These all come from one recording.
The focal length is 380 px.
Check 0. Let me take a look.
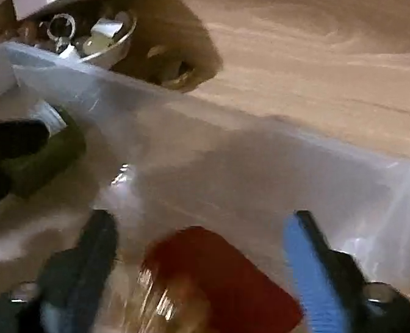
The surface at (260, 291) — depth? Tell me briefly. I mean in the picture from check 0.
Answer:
Estimated at 17.1 cm.
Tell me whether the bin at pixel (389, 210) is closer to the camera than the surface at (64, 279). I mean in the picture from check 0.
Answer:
No.
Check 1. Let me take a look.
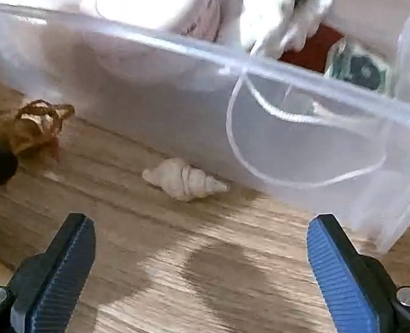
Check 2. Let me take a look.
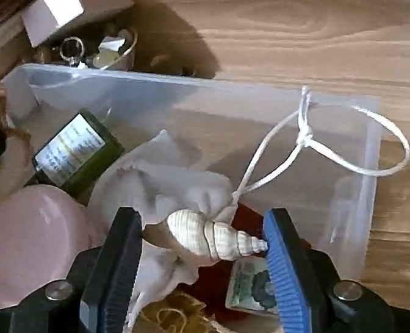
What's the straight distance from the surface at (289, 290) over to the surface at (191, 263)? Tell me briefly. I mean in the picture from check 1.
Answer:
Close to 4.0 cm.
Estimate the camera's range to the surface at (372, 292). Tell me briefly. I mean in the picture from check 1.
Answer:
That's 7.7 cm.
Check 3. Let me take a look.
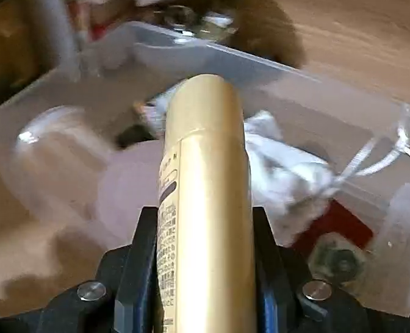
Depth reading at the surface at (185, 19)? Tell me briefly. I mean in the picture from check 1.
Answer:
It's 13.7 cm away.
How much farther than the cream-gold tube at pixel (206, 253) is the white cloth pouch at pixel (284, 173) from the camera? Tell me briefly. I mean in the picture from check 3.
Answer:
Roughly 10.4 cm.
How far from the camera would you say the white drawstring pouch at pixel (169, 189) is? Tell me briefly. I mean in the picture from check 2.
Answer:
16.4 cm, roughly.
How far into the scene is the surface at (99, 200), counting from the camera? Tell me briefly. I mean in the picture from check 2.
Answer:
Depth: 17.6 cm.
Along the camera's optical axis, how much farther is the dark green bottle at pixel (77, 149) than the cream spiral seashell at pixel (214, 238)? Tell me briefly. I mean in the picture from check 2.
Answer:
Something like 10.1 cm.
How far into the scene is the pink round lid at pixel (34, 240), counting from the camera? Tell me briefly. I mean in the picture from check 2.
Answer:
About 14.5 cm from the camera.
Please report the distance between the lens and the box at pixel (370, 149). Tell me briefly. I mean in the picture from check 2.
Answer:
15.0 cm or so.
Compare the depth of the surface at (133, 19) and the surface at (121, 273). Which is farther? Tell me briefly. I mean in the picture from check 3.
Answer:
The surface at (133, 19).
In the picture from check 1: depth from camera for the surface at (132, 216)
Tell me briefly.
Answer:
16.3 cm.
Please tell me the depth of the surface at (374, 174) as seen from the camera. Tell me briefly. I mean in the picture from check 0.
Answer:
15.1 cm or so.
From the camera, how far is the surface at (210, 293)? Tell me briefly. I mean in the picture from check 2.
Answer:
I'd say 17.2 cm.
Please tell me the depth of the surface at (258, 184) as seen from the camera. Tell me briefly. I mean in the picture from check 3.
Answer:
It's 18.2 cm away.
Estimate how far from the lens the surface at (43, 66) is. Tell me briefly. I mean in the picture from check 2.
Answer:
Close to 25.3 cm.
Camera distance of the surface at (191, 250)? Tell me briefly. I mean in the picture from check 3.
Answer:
It's about 7.9 cm away.
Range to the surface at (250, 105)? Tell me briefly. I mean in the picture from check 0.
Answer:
Close to 28.7 cm.
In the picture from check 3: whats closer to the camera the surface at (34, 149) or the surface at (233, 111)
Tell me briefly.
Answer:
Going with the surface at (233, 111).
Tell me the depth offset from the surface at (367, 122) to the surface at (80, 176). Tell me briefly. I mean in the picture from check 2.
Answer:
It's 5.2 cm deeper.
